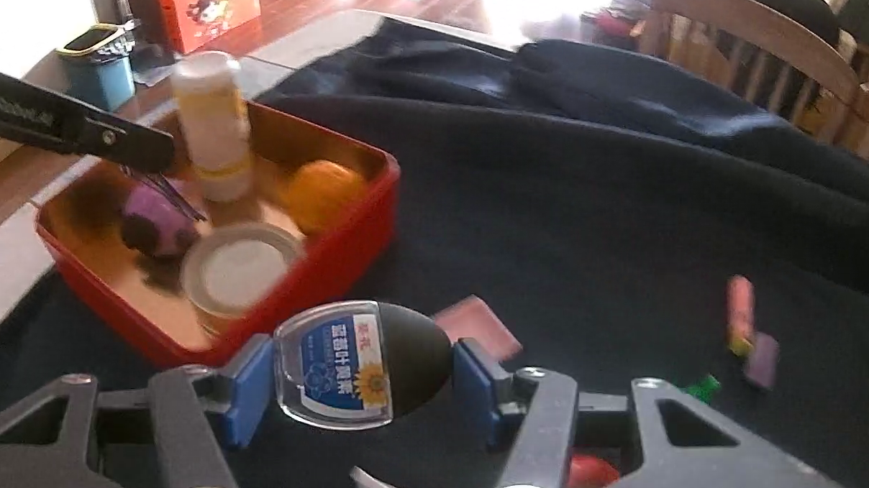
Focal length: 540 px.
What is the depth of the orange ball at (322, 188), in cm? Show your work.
Actual size ≈ 4.7 cm
Edges: (293, 219), (344, 167)
Size in the image = √((344 − 293)² + (219 − 167)²) = 73 px
Distance from the camera = focal length × actual size / size in the image = 540 × 4.7 / 73 = 34.8 cm
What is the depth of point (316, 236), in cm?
34.1
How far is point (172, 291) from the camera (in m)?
0.342
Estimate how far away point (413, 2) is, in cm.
268.9
